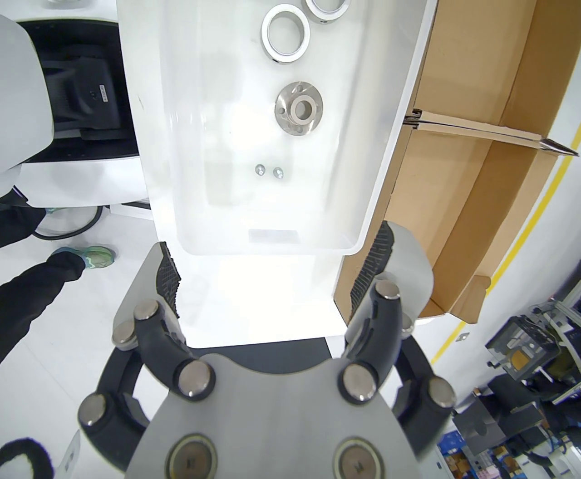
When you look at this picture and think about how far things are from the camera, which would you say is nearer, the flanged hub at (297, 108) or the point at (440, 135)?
the flanged hub at (297, 108)
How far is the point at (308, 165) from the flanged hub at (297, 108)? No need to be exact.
7 cm
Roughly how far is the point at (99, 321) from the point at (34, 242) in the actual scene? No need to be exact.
56 cm
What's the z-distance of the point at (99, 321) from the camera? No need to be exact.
124 cm
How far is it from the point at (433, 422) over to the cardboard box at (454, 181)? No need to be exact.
39 cm
